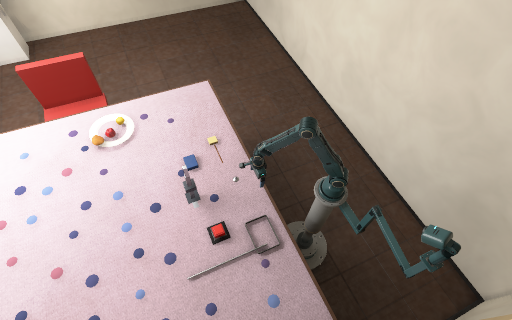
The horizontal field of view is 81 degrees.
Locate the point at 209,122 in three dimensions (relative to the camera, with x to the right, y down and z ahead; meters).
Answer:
(-0.314, -0.253, 2.024)

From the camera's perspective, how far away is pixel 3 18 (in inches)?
120.38

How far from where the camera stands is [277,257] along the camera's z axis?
60.55 inches

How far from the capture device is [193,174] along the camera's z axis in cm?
179.1

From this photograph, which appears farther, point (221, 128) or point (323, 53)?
point (323, 53)

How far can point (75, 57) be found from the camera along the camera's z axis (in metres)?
2.16

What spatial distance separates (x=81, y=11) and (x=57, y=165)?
2690mm

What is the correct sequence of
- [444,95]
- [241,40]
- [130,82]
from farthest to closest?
[241,40] > [130,82] > [444,95]

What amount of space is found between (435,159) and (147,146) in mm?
1978

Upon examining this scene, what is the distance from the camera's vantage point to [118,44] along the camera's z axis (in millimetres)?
3627

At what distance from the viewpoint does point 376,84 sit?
2.43 m

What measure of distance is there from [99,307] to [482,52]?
7.633 ft

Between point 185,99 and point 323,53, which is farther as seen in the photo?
point 323,53

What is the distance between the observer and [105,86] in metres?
3.22

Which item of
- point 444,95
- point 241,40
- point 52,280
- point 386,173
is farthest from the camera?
point 241,40

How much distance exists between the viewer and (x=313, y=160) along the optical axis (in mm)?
2802

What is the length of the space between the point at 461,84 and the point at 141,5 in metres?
3.67

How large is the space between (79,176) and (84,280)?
0.61m

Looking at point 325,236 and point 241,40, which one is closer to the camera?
point 325,236

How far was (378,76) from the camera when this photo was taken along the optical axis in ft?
7.80

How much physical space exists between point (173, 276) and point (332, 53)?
2.37 metres

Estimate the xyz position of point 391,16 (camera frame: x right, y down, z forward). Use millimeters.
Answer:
(943, -998, 2083)

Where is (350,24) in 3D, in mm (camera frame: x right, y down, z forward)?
(783, -1122, 2480)
